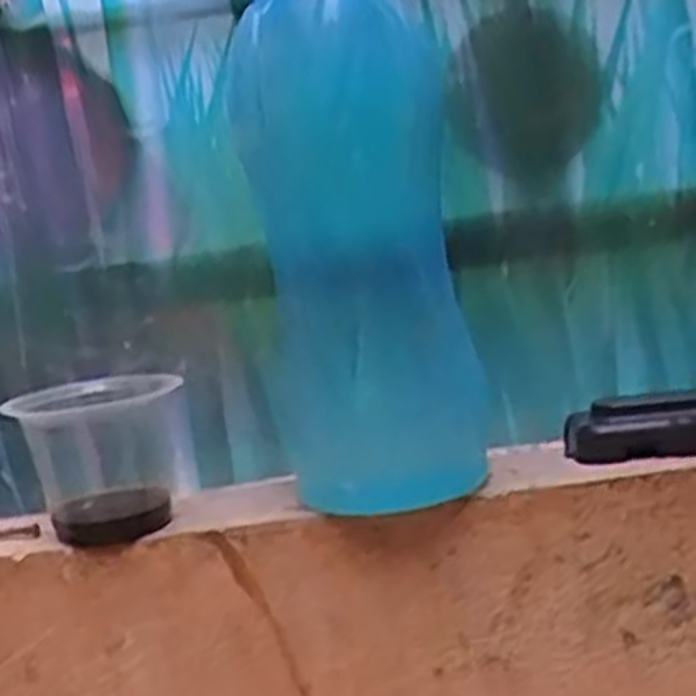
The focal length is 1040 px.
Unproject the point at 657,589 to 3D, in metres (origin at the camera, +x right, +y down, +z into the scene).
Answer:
(0.148, 0.116, 0.510)

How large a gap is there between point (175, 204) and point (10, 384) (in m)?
0.132

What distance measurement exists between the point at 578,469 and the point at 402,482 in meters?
0.094

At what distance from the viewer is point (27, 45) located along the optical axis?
0.545 metres

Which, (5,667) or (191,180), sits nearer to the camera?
(5,667)

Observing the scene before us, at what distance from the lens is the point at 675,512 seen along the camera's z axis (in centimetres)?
50.3

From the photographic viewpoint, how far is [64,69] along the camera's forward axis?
1.811ft

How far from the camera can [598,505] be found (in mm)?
501

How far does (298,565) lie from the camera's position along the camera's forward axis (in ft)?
1.652

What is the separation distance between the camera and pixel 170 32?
0.552 m

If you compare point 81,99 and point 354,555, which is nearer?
point 354,555

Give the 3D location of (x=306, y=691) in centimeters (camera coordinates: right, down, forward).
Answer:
(-2.0, 17.0, 51.4)

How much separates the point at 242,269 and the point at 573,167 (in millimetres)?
182

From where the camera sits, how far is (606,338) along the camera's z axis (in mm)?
571

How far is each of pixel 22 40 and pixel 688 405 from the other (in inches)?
15.47

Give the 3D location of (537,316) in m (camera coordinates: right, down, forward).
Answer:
(0.103, -0.017, 0.577)

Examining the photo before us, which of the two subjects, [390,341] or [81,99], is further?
[81,99]

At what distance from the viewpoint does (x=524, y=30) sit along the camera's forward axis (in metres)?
0.558

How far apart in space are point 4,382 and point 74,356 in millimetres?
40

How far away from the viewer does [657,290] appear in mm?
560

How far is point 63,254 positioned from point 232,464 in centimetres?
14.7
